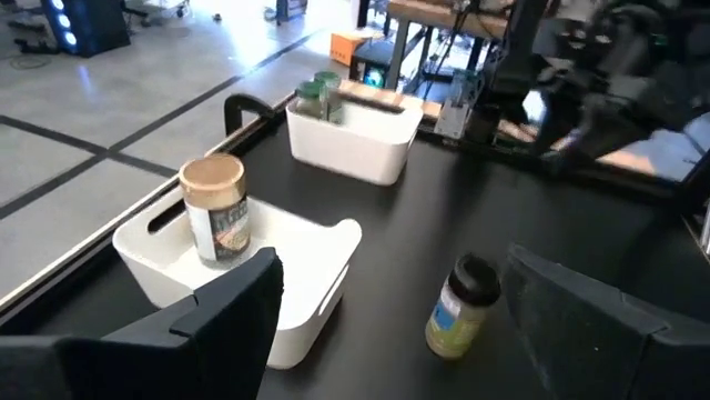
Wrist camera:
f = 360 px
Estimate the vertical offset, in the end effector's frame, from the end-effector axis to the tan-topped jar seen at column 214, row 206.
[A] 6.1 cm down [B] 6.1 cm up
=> A
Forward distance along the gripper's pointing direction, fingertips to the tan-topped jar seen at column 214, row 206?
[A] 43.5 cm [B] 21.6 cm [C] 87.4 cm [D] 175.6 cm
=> B
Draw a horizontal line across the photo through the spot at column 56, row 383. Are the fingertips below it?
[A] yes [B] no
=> B
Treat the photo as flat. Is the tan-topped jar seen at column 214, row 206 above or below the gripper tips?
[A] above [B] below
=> A
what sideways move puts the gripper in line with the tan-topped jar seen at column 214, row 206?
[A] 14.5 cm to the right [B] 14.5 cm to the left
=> B
